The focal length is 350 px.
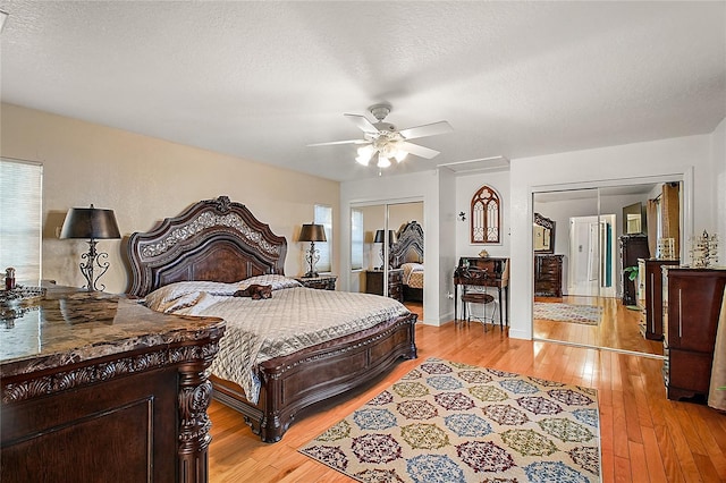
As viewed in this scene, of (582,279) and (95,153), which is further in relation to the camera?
(582,279)

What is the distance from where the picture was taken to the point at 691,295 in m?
3.06

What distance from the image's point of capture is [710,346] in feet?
9.73

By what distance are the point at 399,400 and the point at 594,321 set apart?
126 inches

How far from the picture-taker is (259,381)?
246 cm

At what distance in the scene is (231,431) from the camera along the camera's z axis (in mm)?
2553

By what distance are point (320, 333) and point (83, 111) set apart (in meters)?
3.01

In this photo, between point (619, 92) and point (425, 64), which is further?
point (619, 92)

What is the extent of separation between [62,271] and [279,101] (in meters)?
2.66

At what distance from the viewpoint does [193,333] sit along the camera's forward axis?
3.29ft

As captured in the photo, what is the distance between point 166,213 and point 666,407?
527cm

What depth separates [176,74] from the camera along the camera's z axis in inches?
100

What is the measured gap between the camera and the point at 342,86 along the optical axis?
2686mm

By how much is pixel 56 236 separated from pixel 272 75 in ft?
8.71

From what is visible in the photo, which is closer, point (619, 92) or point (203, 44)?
point (203, 44)

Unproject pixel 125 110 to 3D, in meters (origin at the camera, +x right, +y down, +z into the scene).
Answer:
(-2.18, -1.20, 3.25)

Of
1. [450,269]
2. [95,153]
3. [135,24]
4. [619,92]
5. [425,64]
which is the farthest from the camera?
[450,269]

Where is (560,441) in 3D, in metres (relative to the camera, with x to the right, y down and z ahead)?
(1.34, 1.35, 2.40)

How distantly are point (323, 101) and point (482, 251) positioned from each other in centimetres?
401

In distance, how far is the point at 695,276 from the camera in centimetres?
303

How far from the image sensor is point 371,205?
6.52 meters

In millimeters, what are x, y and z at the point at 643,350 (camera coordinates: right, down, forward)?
(3359, 1310, 4246)

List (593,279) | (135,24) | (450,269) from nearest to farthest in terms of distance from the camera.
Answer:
(135,24) < (593,279) < (450,269)
